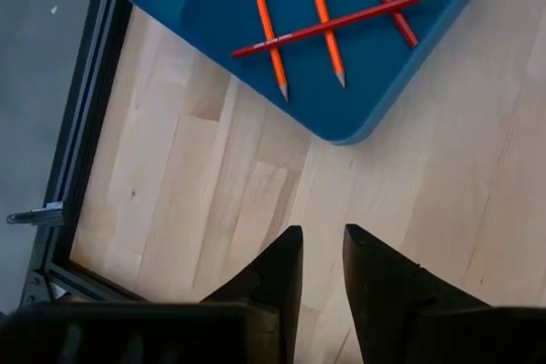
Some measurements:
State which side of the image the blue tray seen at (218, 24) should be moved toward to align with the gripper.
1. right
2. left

1

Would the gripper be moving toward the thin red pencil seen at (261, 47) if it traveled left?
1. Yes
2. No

1

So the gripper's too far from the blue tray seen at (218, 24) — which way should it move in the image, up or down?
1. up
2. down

1

